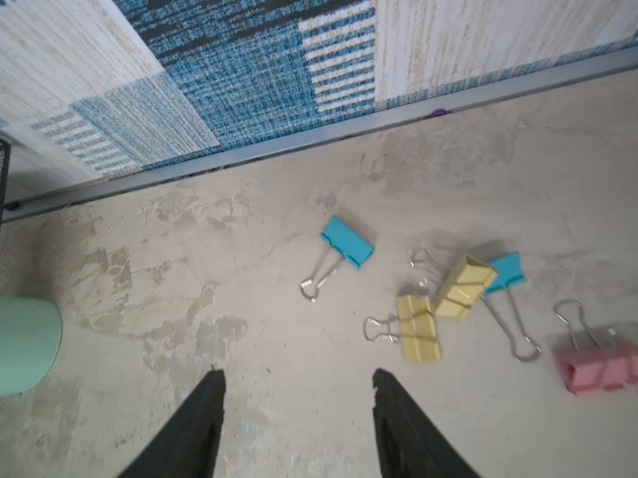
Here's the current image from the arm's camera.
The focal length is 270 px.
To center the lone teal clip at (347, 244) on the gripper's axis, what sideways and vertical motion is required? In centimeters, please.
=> 4.6cm to the right, then 3.8cm down
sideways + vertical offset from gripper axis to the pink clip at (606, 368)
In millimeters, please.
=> 216mm to the right, then 74mm down
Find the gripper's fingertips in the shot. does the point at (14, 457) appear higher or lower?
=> lower
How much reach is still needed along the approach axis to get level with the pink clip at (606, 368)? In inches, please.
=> 2.8in
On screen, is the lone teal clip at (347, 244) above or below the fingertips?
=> above
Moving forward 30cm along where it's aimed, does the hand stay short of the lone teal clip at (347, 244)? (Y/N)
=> N
